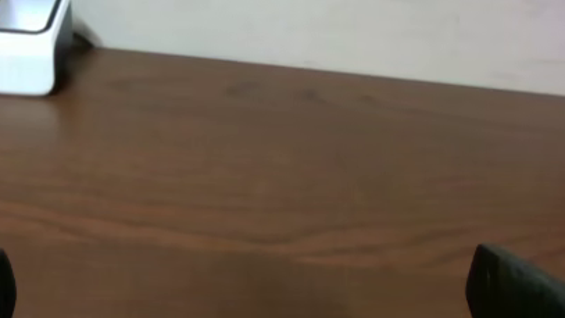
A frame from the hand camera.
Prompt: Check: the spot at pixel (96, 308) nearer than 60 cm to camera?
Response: yep

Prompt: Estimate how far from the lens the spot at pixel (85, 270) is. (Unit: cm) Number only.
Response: 28.7

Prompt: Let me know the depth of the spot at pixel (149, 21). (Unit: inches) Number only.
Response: 22.0

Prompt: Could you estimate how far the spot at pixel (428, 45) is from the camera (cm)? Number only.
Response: 60.2

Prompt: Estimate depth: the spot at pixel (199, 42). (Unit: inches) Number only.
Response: 22.8

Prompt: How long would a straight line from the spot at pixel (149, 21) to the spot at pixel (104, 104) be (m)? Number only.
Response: 0.157

